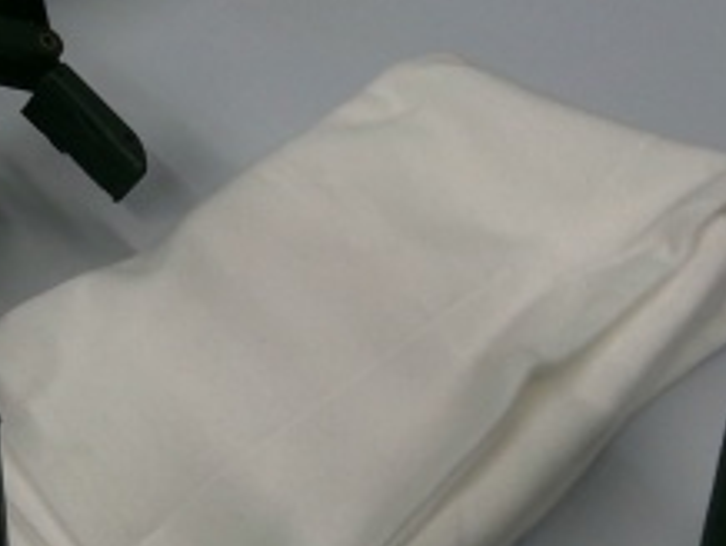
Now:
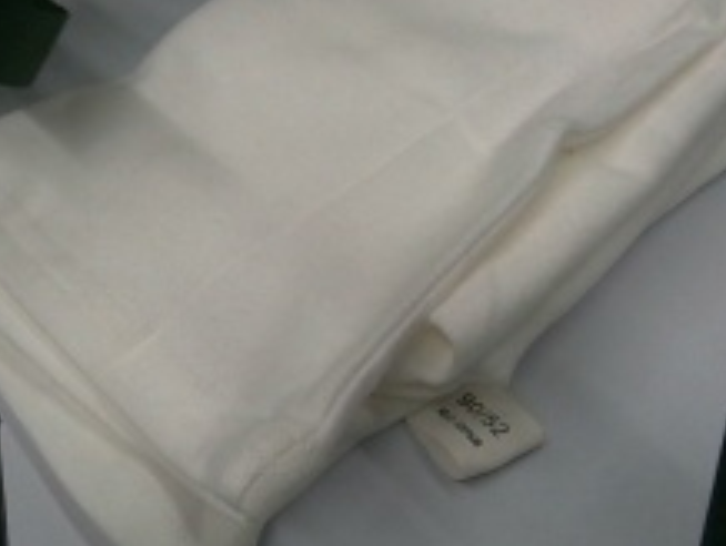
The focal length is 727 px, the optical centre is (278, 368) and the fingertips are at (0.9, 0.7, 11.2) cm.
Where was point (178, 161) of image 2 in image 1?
[187, 355]
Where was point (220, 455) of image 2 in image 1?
out of view
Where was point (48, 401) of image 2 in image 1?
out of view
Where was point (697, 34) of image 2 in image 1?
[657, 265]
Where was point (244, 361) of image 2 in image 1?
out of view
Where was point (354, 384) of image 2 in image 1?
out of view
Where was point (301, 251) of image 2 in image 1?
[294, 456]
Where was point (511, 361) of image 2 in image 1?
out of view
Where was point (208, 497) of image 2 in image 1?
out of view
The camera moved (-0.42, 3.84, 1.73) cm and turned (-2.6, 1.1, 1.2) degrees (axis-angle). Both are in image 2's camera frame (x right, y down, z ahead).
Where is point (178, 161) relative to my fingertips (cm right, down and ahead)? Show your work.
Match in image 1: (187, 355)
Lens distortion: small
With the camera's turn undone = (187, 355) rotated by (2.6, -1.1, -1.2) degrees = (172, 324)
Disparity in y = 324 − 161 = 163 px
Pixels from centre = 324 − 368 = -44 px
Depth = (focal length × move down − pixels from centre × move ahead) ÷ disparity = (727 × 3.84 − (-44) × 1.73) ÷ 163 = (2791.68 − (-76.12)) ÷ 163 = 2867.8 ÷ 163 = 17.6 cm
Right of the camera = (x − centre x) × depth ÷ focal length = (178 − 278) × 17.6 ÷ 727 = -2.4 cm
Down from the camera = (y − centre y) × depth ÷ focal length = (161 − 368) × 17.6 ÷ 727 = -5.0 cm
From the fingertips = (right, down, depth) − fingertips = (-2.4, -5.0, 17.6) − (0.9, 0.7, 11.2) = (-3.3, -5.7, 6.4) cm
Between the fingers? no
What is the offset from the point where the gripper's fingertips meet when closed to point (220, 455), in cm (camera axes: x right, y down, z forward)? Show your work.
Match in image 1: out of view, so can't triangulate
Estimated depth ≈ 12.5 cm
Right of the camera = (x − centre x) × depth ÷ focal length = (220 − 278) × 12.5 ÷ 727 = -1.0 cm
Down from the camera = (y − centre y) × depth ÷ focal length = (455 − 368) × 12.5 ÷ 727 = 1.5 cm
From the fingertips = (right, down, depth) − fingertips = (-1.0, 1.5, 12.5) − (0.9, 0.7, 11.2) = (-1.9, 0.8, 1.3) cm
Between the fingers? maybe
